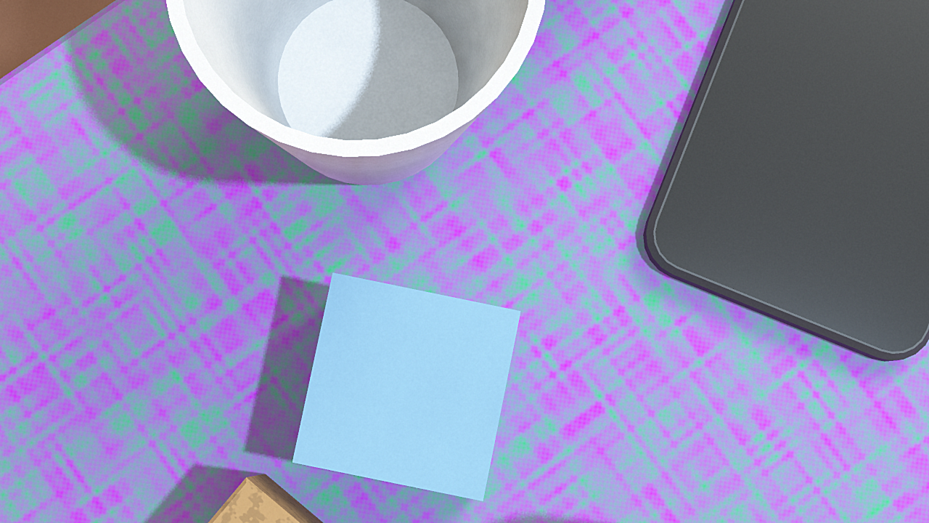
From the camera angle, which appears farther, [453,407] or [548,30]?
[548,30]

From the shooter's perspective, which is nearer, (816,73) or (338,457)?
(338,457)

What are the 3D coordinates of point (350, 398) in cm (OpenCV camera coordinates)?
(-2.4, 2.9, 35.0)

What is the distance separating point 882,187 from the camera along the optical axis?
39.3 centimetres

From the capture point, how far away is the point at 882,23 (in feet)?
1.305

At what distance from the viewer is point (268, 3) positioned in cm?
36.9

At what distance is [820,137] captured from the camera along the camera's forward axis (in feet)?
1.293

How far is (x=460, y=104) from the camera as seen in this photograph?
381 mm

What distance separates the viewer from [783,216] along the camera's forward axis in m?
0.392

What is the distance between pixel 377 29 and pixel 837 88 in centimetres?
11.2

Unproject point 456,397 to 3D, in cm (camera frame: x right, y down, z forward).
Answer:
(-0.2, 2.9, 35.1)

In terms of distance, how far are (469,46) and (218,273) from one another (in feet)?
0.267

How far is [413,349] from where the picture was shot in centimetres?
35.2

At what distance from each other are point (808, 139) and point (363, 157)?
137 millimetres

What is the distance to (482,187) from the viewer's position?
398 millimetres
